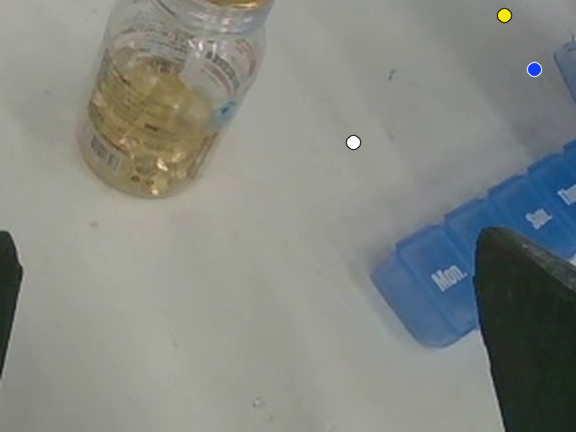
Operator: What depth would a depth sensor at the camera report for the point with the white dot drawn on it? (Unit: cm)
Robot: approx. 33.7 centimeters
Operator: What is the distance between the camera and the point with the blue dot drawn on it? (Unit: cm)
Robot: approx. 41.4 centimeters
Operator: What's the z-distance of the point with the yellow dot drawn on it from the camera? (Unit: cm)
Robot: approx. 43.0 centimeters
